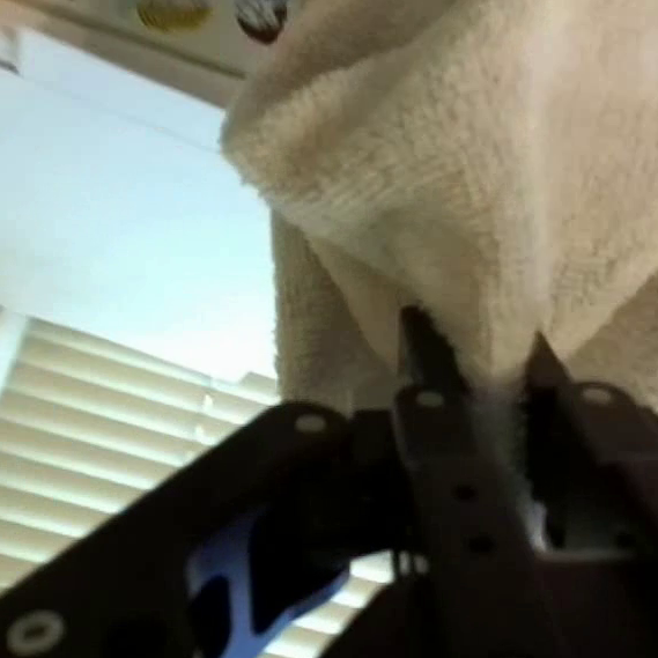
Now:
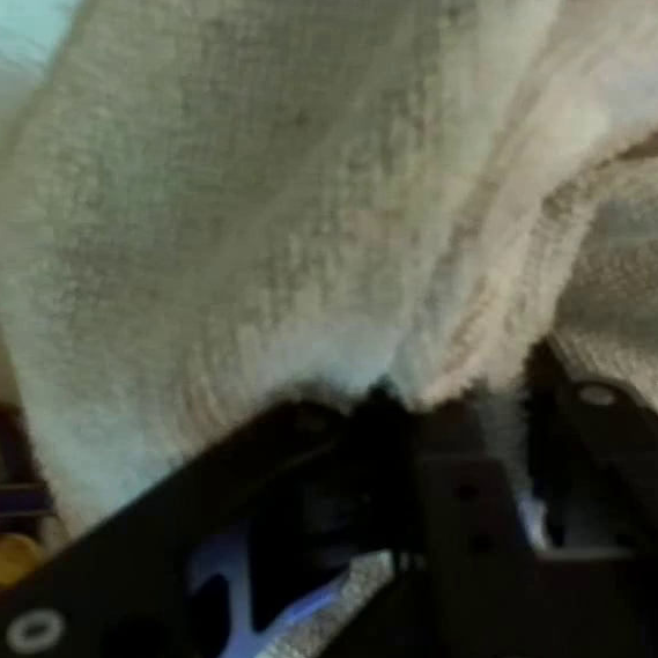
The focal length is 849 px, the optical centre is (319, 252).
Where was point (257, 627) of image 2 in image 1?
on the gripper
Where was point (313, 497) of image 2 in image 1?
on the gripper
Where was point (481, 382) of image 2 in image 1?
moved
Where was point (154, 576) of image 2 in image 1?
on the gripper
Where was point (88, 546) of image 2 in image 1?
on the gripper
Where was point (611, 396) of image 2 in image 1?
on the gripper
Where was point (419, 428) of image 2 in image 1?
on the gripper
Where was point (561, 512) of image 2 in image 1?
on the gripper
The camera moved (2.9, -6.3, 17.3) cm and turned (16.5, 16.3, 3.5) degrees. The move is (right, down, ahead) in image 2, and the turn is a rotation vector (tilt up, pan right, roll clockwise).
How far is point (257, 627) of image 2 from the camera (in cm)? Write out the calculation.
Same point in image 1: it moves with the camera, so can't triangulate
Estimated depth ≈ 10.8 cm
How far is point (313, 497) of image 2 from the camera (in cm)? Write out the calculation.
Same point in image 1: it moves with the camera, so can't triangulate
Estimated depth ≈ 11.6 cm
